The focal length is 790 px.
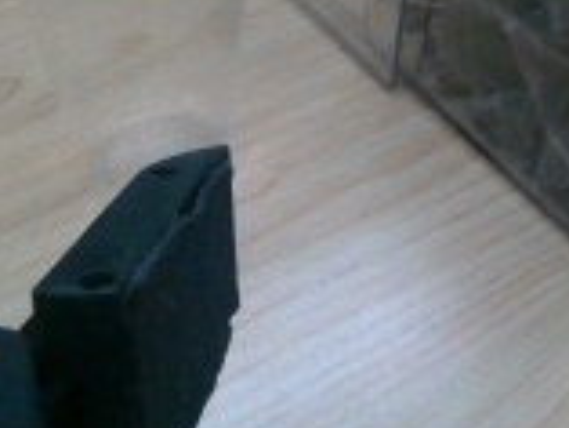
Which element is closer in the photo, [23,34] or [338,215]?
[338,215]

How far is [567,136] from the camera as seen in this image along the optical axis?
0.755 feet

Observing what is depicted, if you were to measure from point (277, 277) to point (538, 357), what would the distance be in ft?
0.262

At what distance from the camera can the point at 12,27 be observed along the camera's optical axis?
0.316 meters

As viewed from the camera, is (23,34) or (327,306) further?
(23,34)

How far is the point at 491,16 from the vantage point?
0.239 meters

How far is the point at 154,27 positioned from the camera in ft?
0.639

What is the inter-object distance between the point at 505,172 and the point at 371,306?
0.249ft

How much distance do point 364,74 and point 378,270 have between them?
9.5cm

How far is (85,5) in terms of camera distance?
0.186 meters

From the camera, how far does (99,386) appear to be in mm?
74

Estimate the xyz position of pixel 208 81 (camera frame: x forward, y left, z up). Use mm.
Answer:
(223, 21, 37)

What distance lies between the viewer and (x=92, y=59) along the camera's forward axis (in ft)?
0.665

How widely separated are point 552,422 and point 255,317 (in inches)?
3.43

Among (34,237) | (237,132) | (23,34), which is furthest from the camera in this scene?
(23,34)

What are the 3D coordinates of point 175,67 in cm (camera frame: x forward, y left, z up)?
(21.0, 2.8, 3.9)

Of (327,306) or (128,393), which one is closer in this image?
(128,393)

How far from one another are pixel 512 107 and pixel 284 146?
80 mm

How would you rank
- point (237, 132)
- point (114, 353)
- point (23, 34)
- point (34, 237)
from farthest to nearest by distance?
point (23, 34), point (237, 132), point (34, 237), point (114, 353)

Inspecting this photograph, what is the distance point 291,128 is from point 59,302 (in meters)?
0.215

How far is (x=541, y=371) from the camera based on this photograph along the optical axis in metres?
0.218

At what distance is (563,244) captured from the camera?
248 millimetres

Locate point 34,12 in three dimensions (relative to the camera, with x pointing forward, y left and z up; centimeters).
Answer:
(19.9, 6.1, 5.0)
